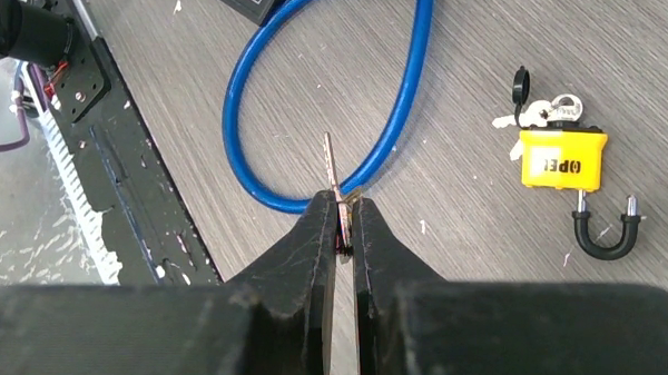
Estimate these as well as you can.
Does the yellow padlock located at x=562, y=147 fit in 10 centimetres of space side to side?
a) Yes
b) No
a
what depth is the yellow padlock located at x=562, y=147 at
a) 122 centimetres
b) 59 centimetres
c) 29 centimetres
c
